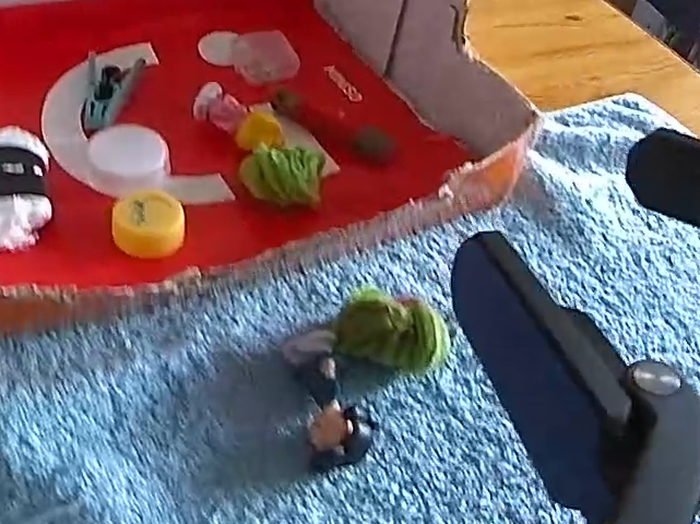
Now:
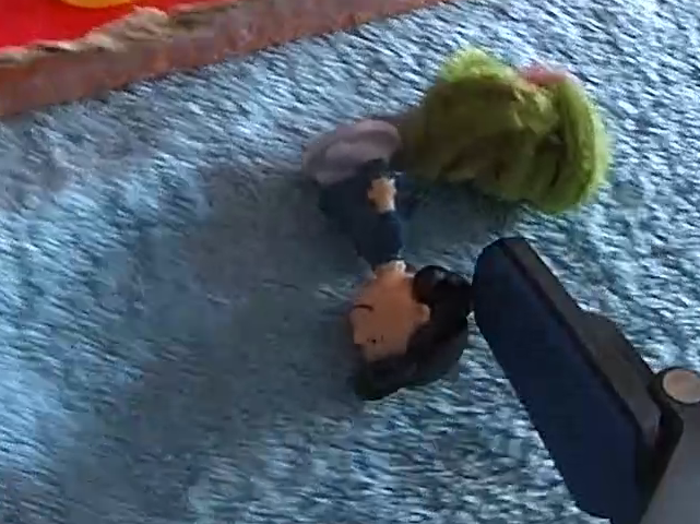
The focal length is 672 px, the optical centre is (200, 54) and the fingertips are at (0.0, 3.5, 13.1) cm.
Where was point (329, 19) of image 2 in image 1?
[286, 266]
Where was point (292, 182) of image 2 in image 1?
[268, 361]
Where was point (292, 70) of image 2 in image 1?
[262, 296]
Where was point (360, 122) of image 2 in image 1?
[309, 330]
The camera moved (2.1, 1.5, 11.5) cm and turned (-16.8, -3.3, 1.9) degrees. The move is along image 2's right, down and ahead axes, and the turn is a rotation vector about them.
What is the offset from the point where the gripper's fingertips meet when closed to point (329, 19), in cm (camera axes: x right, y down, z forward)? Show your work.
In image 1: (286, 266)
Lens distortion: too large to triangulate
Estimated depth: about 15.5 cm
Right of the camera = (x - centre x) * depth / focal length = (329 - 200) * 15.5 / 672 = 3.0 cm
Down from the camera = (y - centre y) * depth / focal length = (19 - 54) * 15.5 / 672 = -0.8 cm
Offset = (right, down, depth) - fingertips = (3.0, -0.8, 15.5) - (0.0, 3.5, 13.1) = (3.0, -4.3, 2.4) cm
Between the fingers? no
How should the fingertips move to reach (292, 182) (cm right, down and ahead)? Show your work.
In image 1: (268, 361)
Lens distortion: too large to triangulate
Estimated depth: about 14.0 cm
Right of the camera = (x - centre x) * depth / focal length = (292 - 200) * 14.0 / 672 = 1.9 cm
Down from the camera = (y - centre y) * depth / focal length = (182 - 54) * 14.0 / 672 = 2.7 cm
Offset = (right, down, depth) - fingertips = (1.9, 2.7, 14.0) - (0.0, 3.5, 13.1) = (1.9, -0.8, 0.9) cm
Between the fingers? maybe
